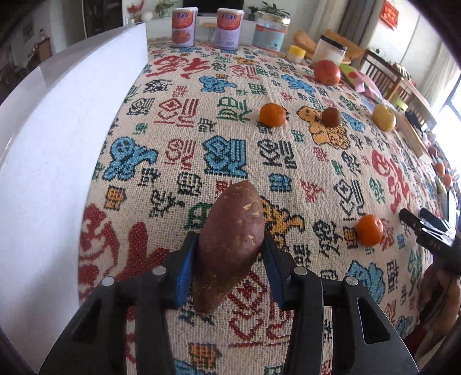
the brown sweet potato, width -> ~1.3 in
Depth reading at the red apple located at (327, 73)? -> ~11.4 in
